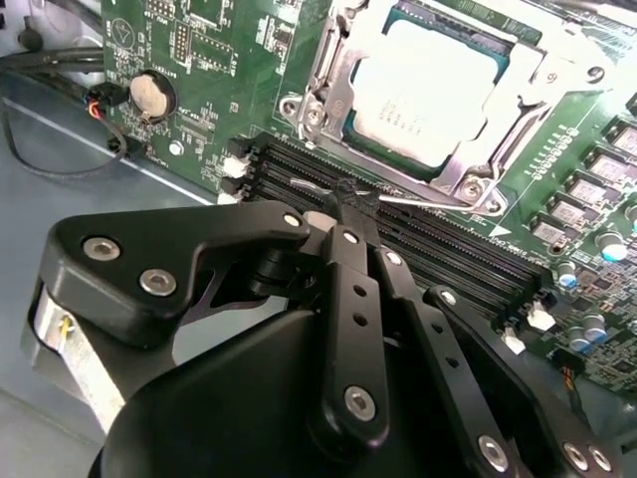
The segment joining the coin battery @ (152, 93) and point (358, 385) has a length of 16.9 cm.
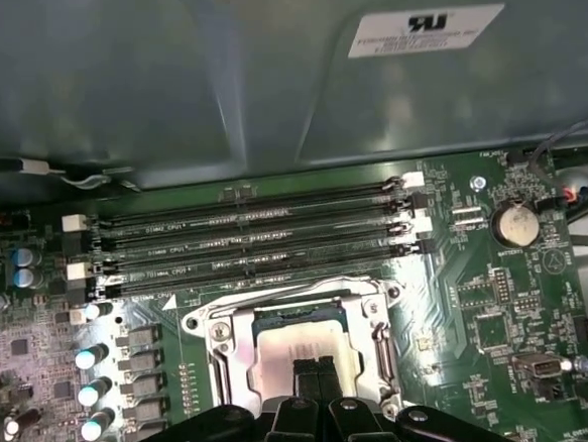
The segment joining point (506, 155) and the silvery cpu cover @ (380, 340) has a length of 11.4 cm.
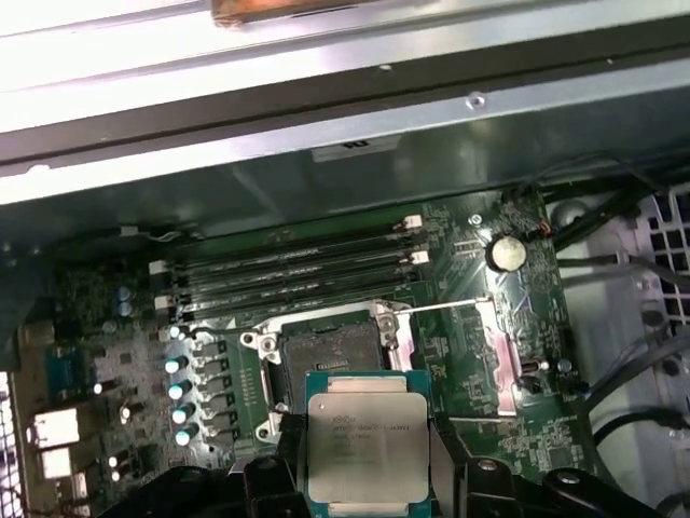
The segment joining point (149, 422) and the CPU cover @ (500, 362) has a length of 20.9 cm.
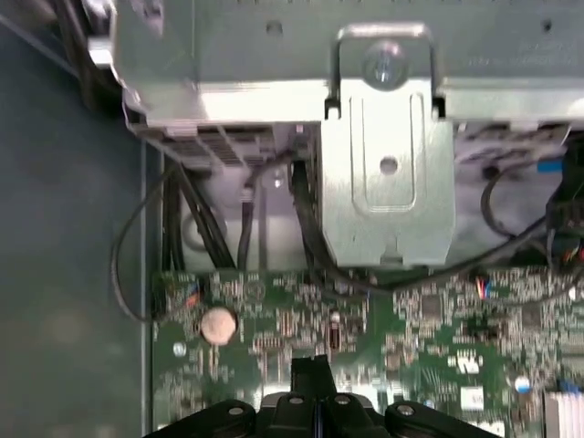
The segment joining point (473, 219) and the metal drive bracket @ (388, 172) has a length of 12.2 cm.
